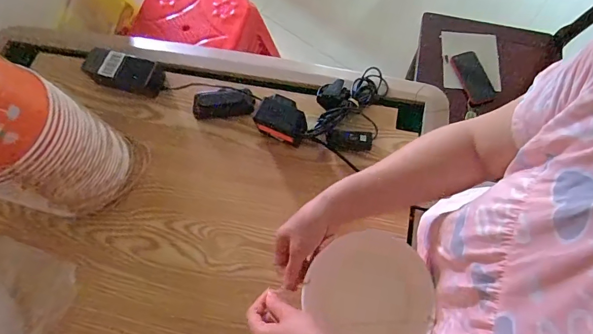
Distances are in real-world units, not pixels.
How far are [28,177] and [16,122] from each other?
81mm

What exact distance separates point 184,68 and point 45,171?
1.054 ft

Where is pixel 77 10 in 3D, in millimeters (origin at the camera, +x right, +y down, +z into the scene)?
(-593, -428, 1117)

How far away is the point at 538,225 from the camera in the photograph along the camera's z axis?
0.950ft

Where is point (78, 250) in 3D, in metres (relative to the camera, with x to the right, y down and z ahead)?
(-0.344, 0.131, 0.677)

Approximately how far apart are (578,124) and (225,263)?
1.724ft

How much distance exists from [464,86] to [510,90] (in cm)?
12.6

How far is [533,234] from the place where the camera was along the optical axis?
29.3 centimetres

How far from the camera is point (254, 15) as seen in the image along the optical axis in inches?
42.80

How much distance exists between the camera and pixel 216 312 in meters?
0.632

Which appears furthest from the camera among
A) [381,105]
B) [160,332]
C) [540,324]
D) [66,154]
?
[381,105]

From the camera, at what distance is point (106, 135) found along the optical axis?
0.660m

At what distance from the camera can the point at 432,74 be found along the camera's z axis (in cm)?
108.0

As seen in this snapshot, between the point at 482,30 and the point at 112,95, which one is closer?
the point at 112,95

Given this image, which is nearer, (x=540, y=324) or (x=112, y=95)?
(x=540, y=324)

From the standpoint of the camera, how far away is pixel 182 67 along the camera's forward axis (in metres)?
0.775

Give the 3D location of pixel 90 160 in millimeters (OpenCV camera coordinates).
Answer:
(-293, -11, 601)

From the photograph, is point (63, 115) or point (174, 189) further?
point (174, 189)

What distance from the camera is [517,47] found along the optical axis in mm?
1069

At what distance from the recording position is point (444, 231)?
0.444m

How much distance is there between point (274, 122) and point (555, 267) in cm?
47.1

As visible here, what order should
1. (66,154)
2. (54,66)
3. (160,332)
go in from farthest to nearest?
(54,66) > (160,332) > (66,154)

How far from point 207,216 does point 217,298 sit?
12.9 centimetres
